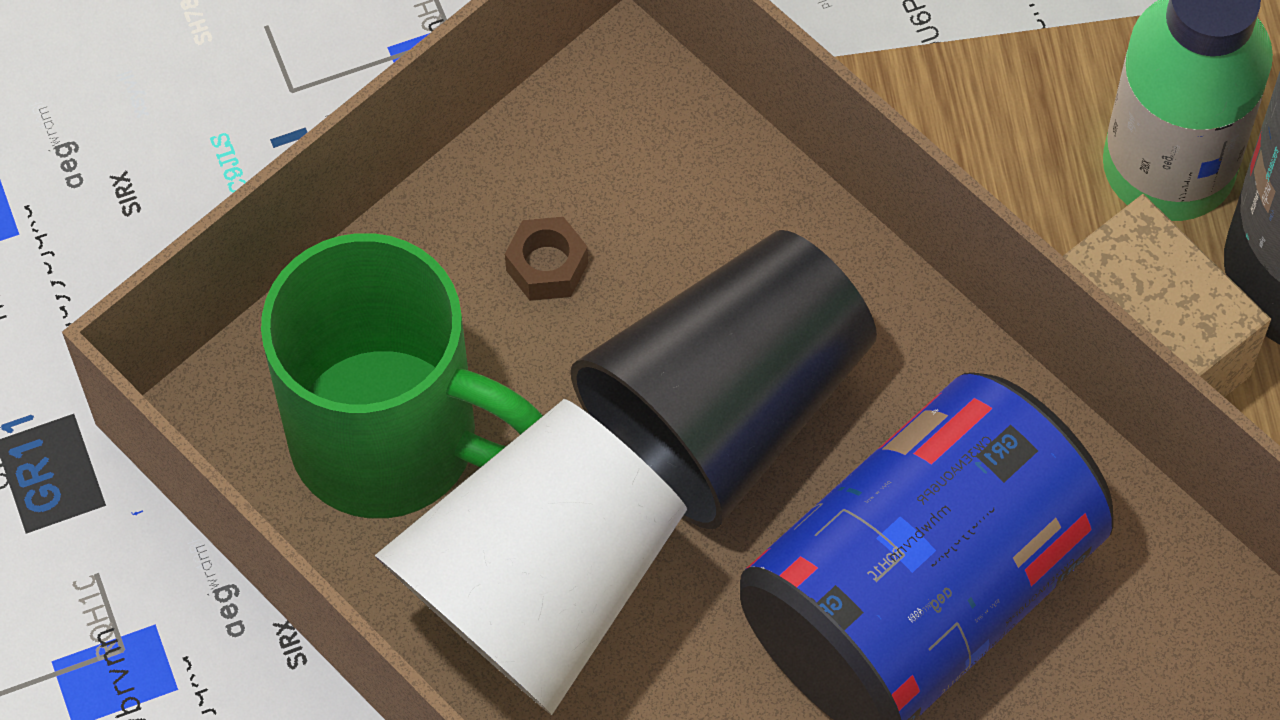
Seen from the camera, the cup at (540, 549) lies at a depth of 42.1 in.
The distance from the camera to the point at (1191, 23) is 44.7 in.
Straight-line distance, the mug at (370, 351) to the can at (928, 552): 8.9 in.
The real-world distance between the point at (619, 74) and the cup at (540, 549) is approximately 9.8 in.
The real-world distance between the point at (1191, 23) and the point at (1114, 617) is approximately 8.0 in.
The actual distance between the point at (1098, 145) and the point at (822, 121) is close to 4.3 in.
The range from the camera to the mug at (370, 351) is 47.3 in.
